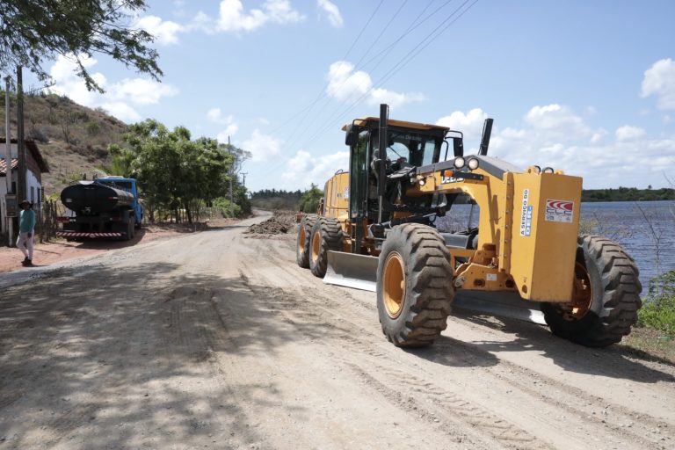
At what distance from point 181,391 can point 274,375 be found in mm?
810

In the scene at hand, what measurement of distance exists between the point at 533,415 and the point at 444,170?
333 centimetres

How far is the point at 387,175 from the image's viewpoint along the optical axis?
8.03 metres

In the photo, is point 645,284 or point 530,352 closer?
point 530,352

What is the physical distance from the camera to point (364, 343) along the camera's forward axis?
540 cm

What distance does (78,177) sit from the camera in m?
38.8

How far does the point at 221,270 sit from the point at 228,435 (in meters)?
8.02

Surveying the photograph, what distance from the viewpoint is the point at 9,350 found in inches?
201

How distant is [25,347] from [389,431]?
4164 millimetres

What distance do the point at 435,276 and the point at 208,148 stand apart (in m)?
35.0

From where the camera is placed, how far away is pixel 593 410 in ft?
12.1

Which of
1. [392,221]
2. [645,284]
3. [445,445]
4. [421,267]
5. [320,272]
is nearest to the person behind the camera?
[445,445]

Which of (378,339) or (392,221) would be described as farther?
(392,221)

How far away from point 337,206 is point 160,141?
23879 millimetres

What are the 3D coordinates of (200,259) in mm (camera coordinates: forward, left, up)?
(12969, 3666, -931)

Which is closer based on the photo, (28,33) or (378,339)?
(378,339)

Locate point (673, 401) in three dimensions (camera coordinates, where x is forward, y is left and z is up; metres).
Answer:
(3.95, -2.75, -1.44)

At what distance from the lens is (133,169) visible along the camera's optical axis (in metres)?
31.2

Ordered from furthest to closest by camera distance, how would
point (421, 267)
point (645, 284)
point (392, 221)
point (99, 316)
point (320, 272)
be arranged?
1. point (645, 284)
2. point (320, 272)
3. point (392, 221)
4. point (99, 316)
5. point (421, 267)

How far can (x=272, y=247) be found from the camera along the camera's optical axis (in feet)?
55.8

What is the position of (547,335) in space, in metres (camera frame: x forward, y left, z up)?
(5.84, -2.54, -1.33)

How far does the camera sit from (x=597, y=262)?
5.03 m

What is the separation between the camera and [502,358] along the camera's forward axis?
4934 millimetres
